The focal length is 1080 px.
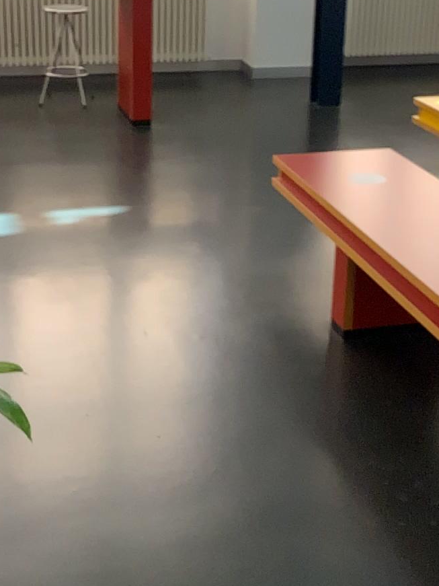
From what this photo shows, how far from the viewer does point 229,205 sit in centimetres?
487

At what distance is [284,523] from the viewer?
271cm

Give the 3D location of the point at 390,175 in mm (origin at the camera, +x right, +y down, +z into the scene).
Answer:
(615, -421, 3852)

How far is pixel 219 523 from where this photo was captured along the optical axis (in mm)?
2703

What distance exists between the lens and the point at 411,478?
291 centimetres

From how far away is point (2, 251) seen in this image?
425 centimetres

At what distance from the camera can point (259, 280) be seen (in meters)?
4.10

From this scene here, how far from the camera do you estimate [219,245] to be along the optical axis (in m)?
4.41

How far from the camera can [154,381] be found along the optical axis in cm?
335

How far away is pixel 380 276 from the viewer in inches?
124
